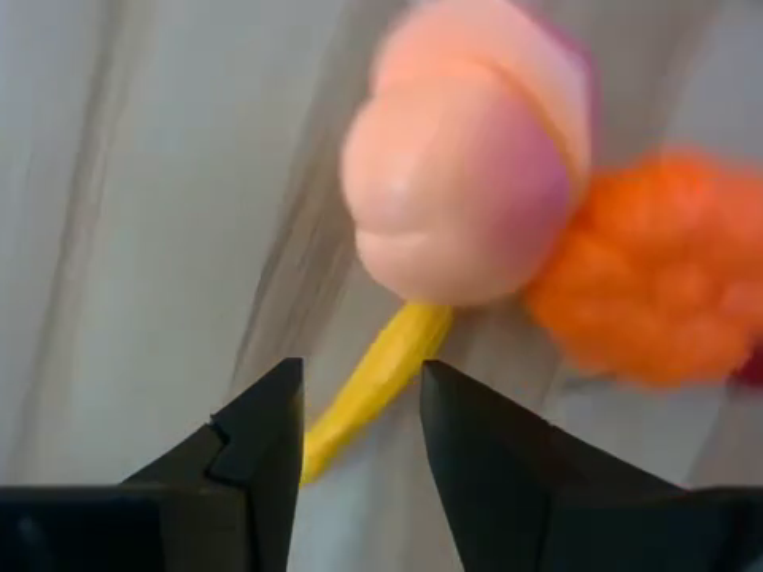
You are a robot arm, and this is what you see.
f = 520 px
<question>In image space from the wrist cam, does the gripper go up or down toward the orange bumpy berry at (670, 272)?
1) down 2) up</question>
<answer>2) up</answer>
<question>Which way must you shift to be aligned with the orange bumpy berry at (670, 272): left or right?
1) left 2) right</question>
<answer>2) right</answer>
<question>Moving forward 0.4 inches along where it's aimed, does the hand stay short of the thin yellow stem at (369, 390)?
1) No 2) Yes</question>
<answer>2) Yes</answer>
